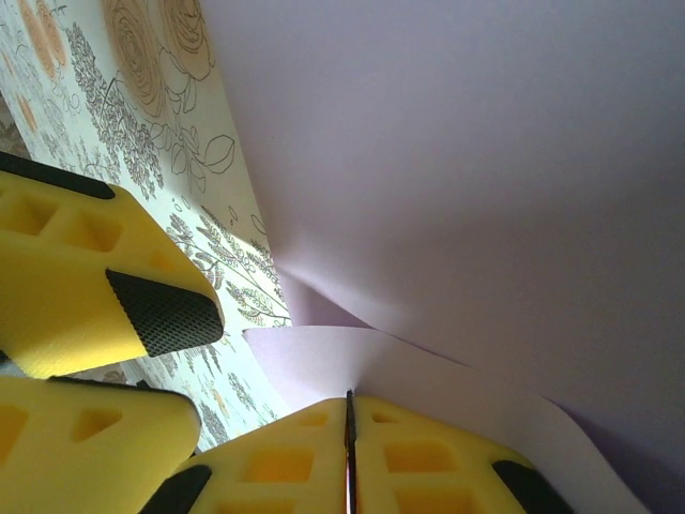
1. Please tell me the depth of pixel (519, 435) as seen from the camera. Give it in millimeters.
61mm
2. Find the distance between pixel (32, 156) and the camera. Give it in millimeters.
490mm
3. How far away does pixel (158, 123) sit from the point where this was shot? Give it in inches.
5.0in
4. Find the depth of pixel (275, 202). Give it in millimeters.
91mm
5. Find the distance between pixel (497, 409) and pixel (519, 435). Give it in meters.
0.005m
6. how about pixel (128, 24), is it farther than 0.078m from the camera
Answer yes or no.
Yes
